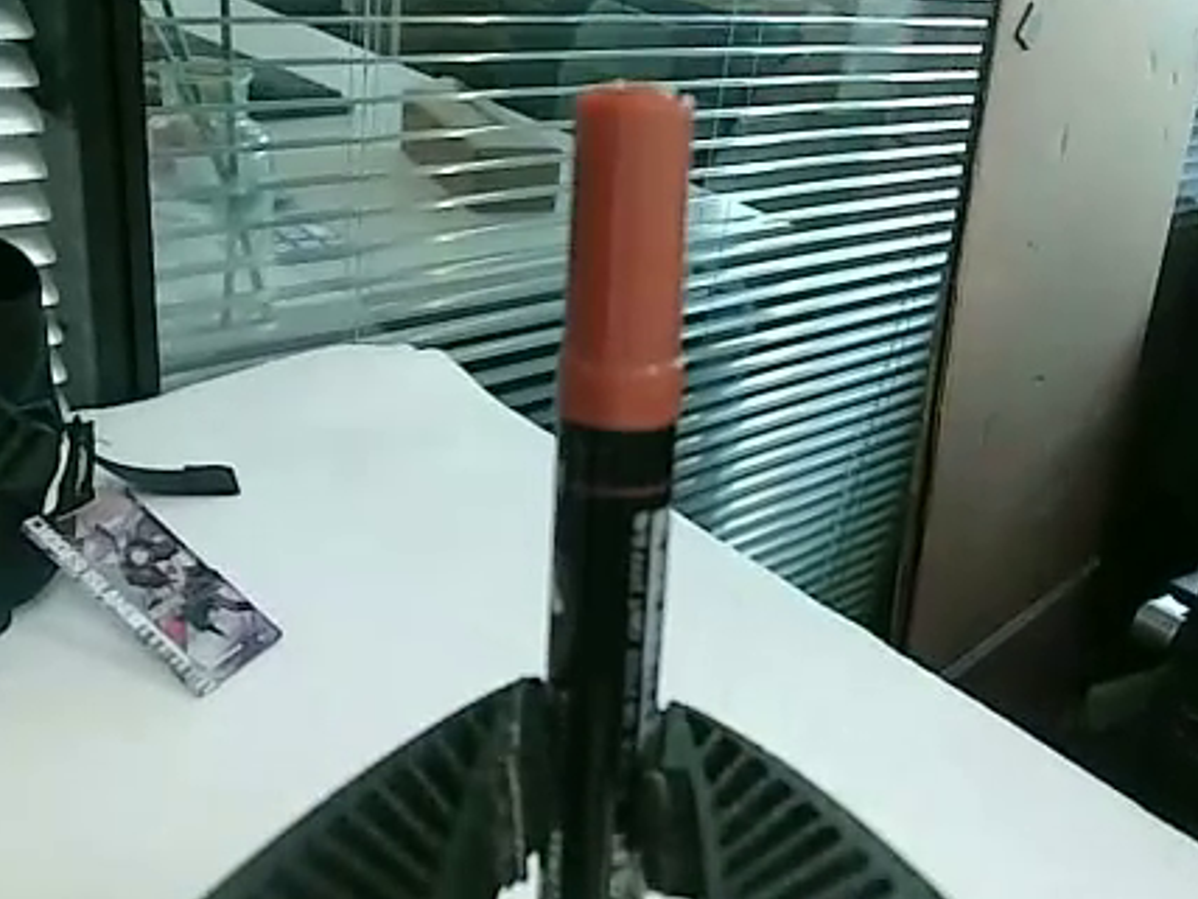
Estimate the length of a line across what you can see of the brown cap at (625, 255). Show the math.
Physical size ~ 3.2 cm
Edges: (619, 429), (631, 85)
Size in the image = sqrt((631 - 619)**2 + (429 - 85)**2) = 344 px
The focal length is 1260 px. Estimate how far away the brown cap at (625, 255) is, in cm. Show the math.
Distance = focal length * physical size / size in the image = 1260 * 3.2 / 344 = 11.7 cm
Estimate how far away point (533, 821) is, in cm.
12.7
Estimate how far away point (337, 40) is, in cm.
74.6
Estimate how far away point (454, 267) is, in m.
0.888
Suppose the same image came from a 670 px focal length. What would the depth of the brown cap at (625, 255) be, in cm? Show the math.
Distance = focal length * physical size / size in the image = 670 * 3.2 / 344 = 6.2 cm
